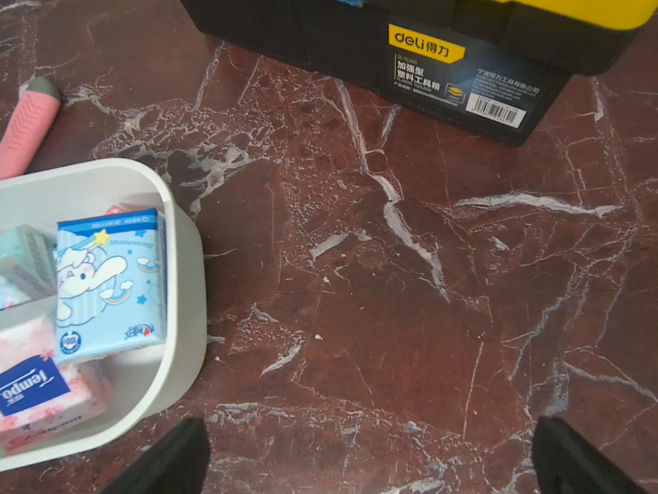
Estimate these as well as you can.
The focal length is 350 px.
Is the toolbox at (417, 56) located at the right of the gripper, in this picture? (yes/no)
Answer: yes
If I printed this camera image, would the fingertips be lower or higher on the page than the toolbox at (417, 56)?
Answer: lower
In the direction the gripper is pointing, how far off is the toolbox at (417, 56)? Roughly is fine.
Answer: around 21 cm
